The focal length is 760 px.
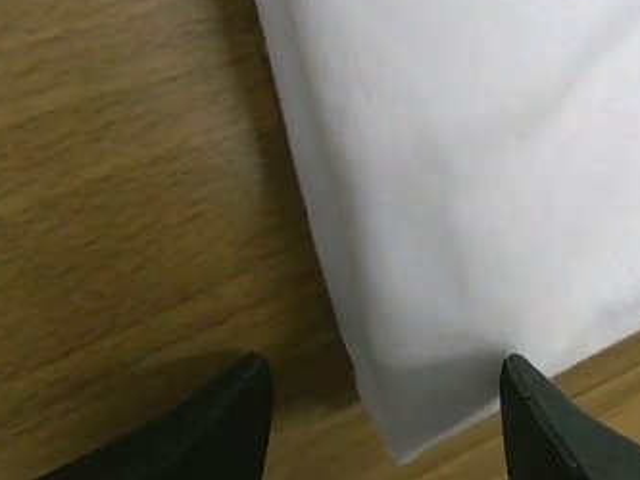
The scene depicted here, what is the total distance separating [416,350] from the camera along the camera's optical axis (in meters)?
0.138

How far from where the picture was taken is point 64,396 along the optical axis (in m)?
0.141

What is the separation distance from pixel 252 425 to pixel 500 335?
50mm

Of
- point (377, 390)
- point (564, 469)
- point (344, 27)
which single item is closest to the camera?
point (564, 469)

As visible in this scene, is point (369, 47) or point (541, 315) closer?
point (369, 47)

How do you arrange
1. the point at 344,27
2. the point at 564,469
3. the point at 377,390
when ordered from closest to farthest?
the point at 564,469, the point at 344,27, the point at 377,390

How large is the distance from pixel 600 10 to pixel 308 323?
8.2 centimetres

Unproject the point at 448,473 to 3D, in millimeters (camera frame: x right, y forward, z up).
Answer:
(32, 182, -58)

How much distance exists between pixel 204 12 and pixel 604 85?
0.073 m

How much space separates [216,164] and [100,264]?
2.7 centimetres

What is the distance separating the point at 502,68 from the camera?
0.128 metres

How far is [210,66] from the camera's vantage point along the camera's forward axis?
0.443 ft

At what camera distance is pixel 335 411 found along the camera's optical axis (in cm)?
16.4

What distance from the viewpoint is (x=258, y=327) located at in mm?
152

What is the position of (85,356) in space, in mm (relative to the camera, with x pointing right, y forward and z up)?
(-42, 140, -21)

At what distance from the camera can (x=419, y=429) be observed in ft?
0.480

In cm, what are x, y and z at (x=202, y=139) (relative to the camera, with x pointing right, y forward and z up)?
(-2.0, 13.8, 1.8)

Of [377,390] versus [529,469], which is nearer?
[529,469]

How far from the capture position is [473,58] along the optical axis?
0.414ft

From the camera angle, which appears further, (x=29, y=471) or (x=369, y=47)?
(x=29, y=471)

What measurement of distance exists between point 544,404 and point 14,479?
9.7cm

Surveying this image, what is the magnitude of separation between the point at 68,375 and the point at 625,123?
11.4 cm

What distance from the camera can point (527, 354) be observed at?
147 mm
